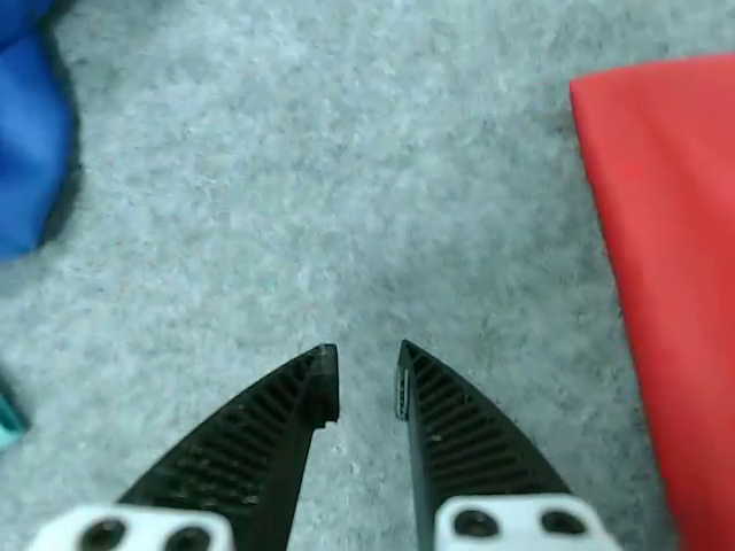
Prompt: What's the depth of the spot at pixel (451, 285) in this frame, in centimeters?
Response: That's 15.1 cm.

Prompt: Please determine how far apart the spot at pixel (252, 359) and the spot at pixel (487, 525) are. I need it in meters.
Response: I'd say 0.091 m.

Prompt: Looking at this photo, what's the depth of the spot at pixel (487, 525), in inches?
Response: That's 2.9 in.

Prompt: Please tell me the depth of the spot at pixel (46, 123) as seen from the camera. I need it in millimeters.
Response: Depth: 148 mm.

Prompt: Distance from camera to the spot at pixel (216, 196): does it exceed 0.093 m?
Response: yes

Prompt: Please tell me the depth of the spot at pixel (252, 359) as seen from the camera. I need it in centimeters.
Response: About 15.0 cm from the camera.

